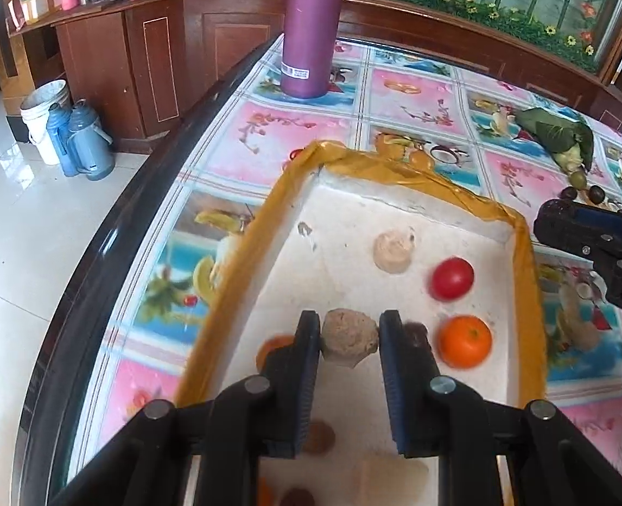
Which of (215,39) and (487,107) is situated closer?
(487,107)

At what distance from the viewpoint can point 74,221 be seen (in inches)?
45.90

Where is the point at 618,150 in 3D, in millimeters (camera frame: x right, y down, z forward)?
(570, -186, 401)

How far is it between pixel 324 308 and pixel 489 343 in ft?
0.360

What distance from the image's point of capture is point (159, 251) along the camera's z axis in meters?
0.232

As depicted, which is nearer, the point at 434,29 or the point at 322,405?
the point at 322,405

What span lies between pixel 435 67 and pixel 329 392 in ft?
1.619

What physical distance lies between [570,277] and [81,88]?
1.758m

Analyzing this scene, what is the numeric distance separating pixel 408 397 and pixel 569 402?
0.710 feet

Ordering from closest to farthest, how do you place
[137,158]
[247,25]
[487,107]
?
1. [487,107]
2. [247,25]
3. [137,158]

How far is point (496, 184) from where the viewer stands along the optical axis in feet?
1.037

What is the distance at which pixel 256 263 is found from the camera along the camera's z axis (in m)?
0.203

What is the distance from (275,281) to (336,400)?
0.088m

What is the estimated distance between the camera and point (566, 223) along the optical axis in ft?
0.461

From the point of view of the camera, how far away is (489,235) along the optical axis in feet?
0.849

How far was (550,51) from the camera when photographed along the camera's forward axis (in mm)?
901

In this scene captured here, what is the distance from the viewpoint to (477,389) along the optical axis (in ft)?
0.617

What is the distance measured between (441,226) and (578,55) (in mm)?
1407

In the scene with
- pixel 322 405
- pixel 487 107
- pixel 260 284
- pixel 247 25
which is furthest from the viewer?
pixel 247 25

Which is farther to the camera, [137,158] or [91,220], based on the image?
[137,158]

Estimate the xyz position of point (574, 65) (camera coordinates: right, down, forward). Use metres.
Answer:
(1.081, -0.780, 0.897)

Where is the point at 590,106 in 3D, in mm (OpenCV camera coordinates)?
(1230, -645, 987)

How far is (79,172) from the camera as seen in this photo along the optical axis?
50.24 inches
